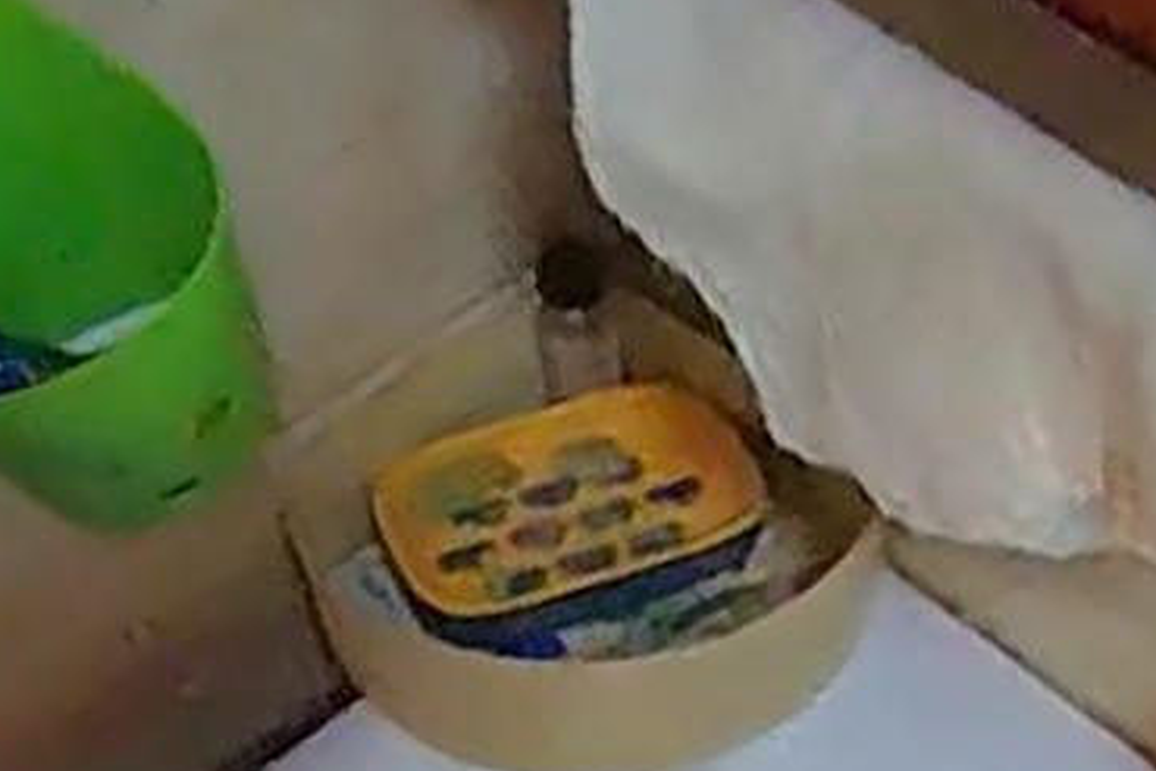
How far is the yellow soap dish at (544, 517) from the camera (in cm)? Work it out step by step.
Edges: (385, 562), (748, 443)
Real size ≈ 13.7 cm
Apparent size = √((748 − 385)² + (562 − 443)²) = 382 px
Focal length ≈ 2020 px
Depth = focal length × real size ÷ apparent size = 2020 × 13.7 ÷ 382 = 72.4 cm
